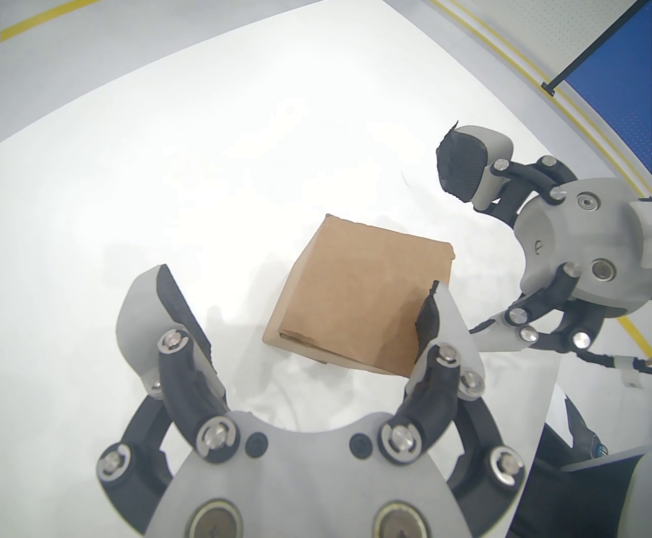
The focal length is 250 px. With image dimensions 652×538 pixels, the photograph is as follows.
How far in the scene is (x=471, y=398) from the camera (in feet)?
0.249

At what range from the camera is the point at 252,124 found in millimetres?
258

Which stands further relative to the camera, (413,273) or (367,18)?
(367,18)

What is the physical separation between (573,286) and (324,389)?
17.6 centimetres

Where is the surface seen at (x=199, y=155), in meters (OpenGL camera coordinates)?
(-0.108, 0.114, -0.231)

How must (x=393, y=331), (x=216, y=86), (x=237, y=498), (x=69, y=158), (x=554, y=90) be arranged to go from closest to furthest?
(x=237, y=498) → (x=393, y=331) → (x=69, y=158) → (x=216, y=86) → (x=554, y=90)

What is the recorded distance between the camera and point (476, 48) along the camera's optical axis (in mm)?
1787

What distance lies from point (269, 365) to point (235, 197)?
0.506 feet

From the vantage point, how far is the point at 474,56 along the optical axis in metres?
1.729

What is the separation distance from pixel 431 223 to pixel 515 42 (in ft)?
9.386

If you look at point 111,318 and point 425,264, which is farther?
point 111,318

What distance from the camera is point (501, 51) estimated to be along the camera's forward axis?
184.2cm

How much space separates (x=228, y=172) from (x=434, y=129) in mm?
302

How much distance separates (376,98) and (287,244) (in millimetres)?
262

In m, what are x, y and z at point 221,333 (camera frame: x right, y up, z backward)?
(-0.072, -0.048, -0.194)

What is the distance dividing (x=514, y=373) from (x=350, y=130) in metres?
0.345

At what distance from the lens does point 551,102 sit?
1.861 metres

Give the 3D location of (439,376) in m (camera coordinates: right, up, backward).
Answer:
(0.040, -0.032, -0.075)

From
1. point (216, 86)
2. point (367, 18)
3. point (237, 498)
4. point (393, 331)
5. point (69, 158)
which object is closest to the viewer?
point (237, 498)

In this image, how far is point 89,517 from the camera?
13.8cm

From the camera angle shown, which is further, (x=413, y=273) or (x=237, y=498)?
(x=413, y=273)

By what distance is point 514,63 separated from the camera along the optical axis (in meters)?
1.845

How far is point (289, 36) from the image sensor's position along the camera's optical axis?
316mm
